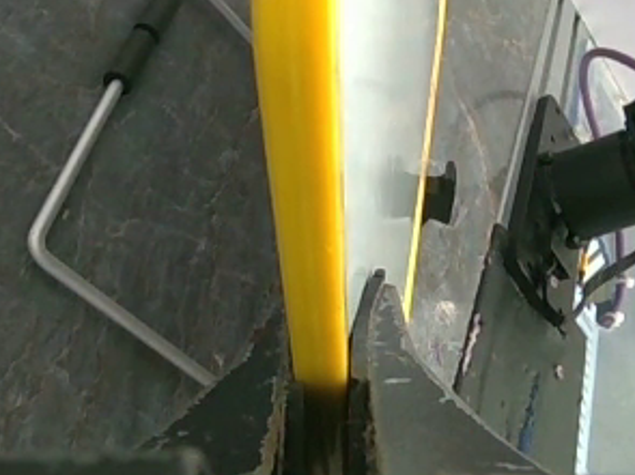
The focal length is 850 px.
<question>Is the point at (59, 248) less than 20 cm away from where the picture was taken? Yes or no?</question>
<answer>No</answer>
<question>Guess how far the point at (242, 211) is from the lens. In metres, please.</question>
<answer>0.327 m</answer>
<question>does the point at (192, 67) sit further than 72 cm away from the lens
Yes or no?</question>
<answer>No</answer>
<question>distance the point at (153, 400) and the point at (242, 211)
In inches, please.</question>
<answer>3.5 in</answer>
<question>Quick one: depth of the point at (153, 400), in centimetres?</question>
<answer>26.8 cm</answer>
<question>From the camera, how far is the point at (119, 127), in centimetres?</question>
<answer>28.8 cm</answer>
